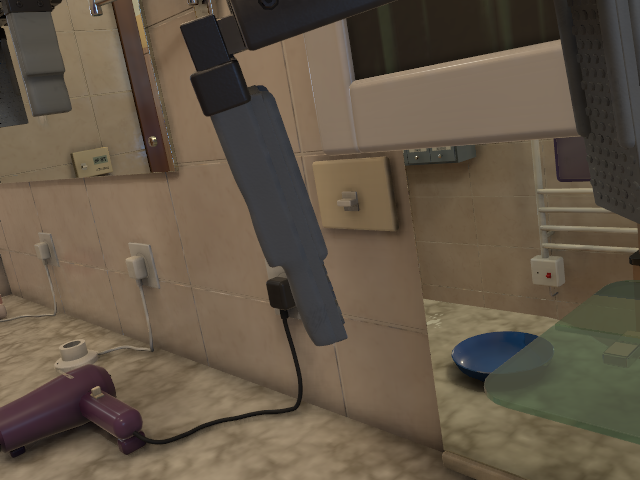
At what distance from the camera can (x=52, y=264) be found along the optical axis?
149.5cm

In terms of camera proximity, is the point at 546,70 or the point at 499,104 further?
the point at 499,104

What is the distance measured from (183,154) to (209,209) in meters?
0.094

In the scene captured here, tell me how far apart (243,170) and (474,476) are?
0.571 metres

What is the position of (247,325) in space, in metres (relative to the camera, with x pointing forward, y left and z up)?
(0.924, 0.110, -0.130)

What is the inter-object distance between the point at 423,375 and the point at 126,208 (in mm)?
675

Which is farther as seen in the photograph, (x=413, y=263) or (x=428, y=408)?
(x=428, y=408)

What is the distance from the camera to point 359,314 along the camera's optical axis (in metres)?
0.732

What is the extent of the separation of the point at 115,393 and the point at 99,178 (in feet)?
1.451

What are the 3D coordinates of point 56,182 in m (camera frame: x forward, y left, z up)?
(1.337, 0.579, 0.126)

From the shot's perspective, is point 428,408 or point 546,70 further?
point 428,408

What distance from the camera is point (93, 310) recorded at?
1387 millimetres

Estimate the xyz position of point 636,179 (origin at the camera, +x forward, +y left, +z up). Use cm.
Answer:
(17.9, -9.3, 1.8)

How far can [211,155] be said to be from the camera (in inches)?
34.21

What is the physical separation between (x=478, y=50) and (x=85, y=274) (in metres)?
1.212

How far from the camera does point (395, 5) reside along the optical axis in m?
0.361

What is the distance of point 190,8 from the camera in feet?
2.663

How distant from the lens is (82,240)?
1319mm

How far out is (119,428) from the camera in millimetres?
789

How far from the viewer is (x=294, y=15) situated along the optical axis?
13.9 centimetres

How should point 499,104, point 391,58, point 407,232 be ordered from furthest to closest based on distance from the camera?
point 407,232 > point 391,58 > point 499,104

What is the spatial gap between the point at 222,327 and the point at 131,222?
0.291 meters

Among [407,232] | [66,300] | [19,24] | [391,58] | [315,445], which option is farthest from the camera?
[66,300]
